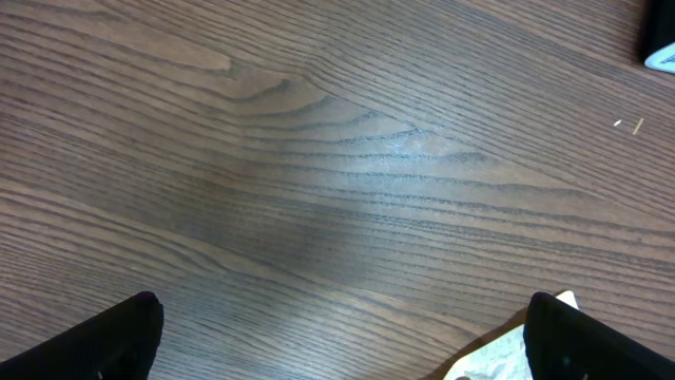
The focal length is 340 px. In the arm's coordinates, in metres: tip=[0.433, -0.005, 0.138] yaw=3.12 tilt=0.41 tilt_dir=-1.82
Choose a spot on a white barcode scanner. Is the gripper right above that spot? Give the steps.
White barcode scanner: pixel (657, 46)
Where the gripper would land: (317, 227)
Offset right in the picture ≈ 0.230 m
Offset up in the picture ≈ 0.126 m
Picture right, in the arm's axes = (cos(yaw), sin(yaw)) = (cos(3.12), sin(3.12)) = (-1.000, 0.022)
Picture up, in the arm's axes = (-sin(yaw), cos(yaw)) = (-0.022, -1.000)
Move = offset right × picture right + offset up × picture up = 0.230 × (-1.000, 0.022) + 0.126 × (-0.022, -1.000) = (-0.233, -0.121) m
Goal = tip + move = (0.433, -0.005) + (-0.233, -0.121) = (0.200, -0.126) m
Distance to move = √((-0.233)² + (-0.121)²) = 0.263 m
Lined up (within 0.02 m)? 0.263 ≥ 0.02, so no
